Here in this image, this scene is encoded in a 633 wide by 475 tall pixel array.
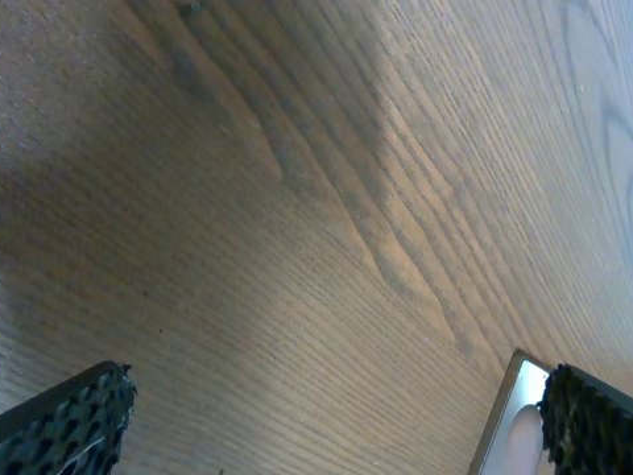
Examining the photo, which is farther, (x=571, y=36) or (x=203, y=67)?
(x=571, y=36)

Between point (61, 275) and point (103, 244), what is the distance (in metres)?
0.016

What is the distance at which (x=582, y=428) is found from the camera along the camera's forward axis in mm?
80

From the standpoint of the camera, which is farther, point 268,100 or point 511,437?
point 511,437

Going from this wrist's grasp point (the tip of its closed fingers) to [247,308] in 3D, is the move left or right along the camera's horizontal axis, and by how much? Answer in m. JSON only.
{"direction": "left", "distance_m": 0.034}

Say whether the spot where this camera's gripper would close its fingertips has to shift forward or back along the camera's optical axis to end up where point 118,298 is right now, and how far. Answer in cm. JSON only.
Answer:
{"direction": "forward", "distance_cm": 6.2}

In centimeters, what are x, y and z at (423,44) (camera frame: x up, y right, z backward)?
(10.3, 5.7, -22.4)

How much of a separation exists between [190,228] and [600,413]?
0.141 m

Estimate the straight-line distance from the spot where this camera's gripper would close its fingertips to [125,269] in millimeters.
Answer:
98

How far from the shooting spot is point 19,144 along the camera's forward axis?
13.6 cm

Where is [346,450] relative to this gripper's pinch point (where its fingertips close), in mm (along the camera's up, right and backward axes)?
(-80, 11, -132)

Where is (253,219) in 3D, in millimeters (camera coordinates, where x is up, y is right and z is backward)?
(7, -26, -182)

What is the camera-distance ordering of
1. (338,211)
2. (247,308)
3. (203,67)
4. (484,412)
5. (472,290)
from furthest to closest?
1. (484,412)
2. (472,290)
3. (338,211)
4. (247,308)
5. (203,67)

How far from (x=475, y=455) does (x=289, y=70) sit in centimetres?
28.3

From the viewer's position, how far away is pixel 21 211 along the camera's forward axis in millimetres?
138

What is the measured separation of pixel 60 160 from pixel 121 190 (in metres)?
0.020

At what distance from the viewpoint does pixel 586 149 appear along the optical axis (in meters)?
0.337

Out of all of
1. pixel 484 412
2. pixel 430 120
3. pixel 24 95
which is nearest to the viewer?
pixel 24 95

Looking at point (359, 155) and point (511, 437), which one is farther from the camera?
point (511, 437)

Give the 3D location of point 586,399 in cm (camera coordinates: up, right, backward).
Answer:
(-3.1, 5.2, -7.9)

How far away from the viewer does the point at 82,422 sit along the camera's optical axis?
0.082 metres

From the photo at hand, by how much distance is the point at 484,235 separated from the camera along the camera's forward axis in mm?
273

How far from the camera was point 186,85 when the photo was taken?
16.1 cm

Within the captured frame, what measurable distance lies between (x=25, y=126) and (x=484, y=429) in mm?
317

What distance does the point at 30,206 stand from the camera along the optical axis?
0.457ft

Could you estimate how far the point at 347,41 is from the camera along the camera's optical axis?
0.648 ft

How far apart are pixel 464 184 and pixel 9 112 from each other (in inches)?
8.66
